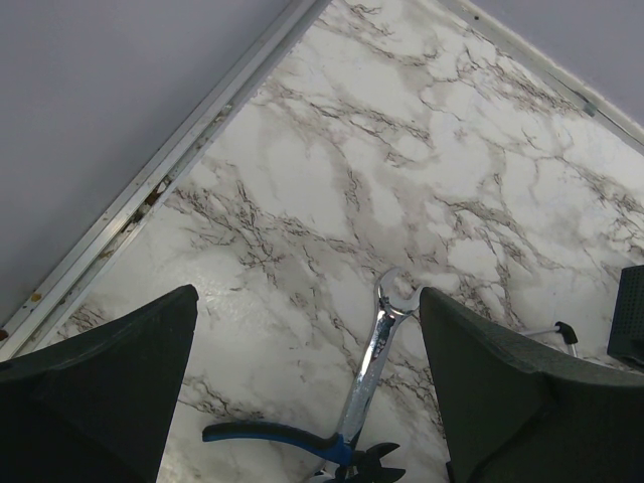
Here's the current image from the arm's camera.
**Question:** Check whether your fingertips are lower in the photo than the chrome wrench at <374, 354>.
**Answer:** No.

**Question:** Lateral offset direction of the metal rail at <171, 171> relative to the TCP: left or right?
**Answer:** The metal rail at <171, 171>? left.

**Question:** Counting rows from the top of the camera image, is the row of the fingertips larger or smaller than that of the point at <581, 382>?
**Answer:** The row number is smaller for the fingertips.

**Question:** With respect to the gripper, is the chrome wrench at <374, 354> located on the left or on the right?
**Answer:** Looks like right.

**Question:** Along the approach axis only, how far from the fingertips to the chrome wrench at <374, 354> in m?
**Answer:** 0.06 m ahead.

